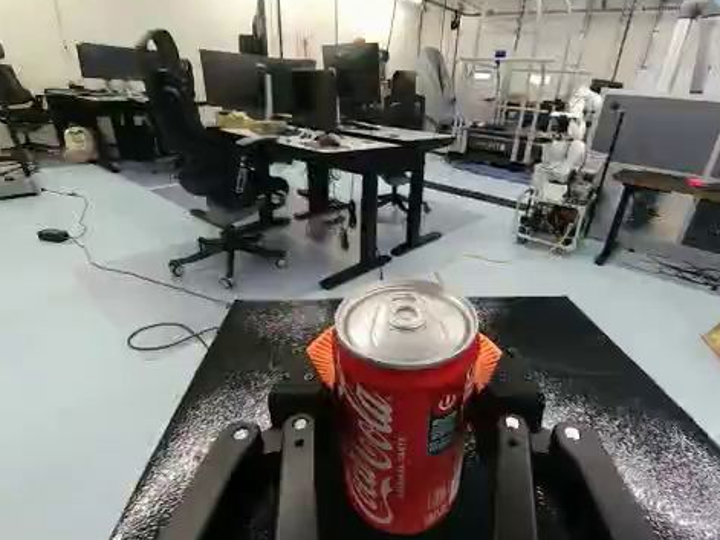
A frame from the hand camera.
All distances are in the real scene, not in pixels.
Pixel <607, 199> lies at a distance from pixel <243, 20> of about 563.1 centimeters.
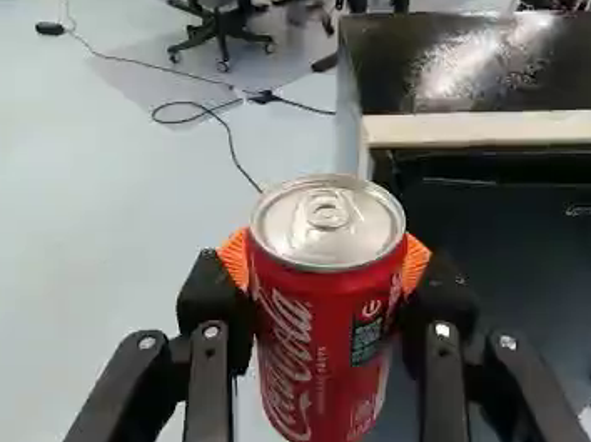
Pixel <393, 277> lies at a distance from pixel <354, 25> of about 59.5 centimeters.
